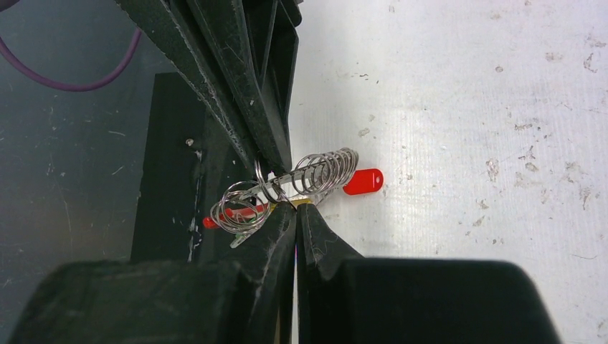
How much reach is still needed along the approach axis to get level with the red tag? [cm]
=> 9.9 cm
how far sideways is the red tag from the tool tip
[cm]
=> right by 6.4 cm
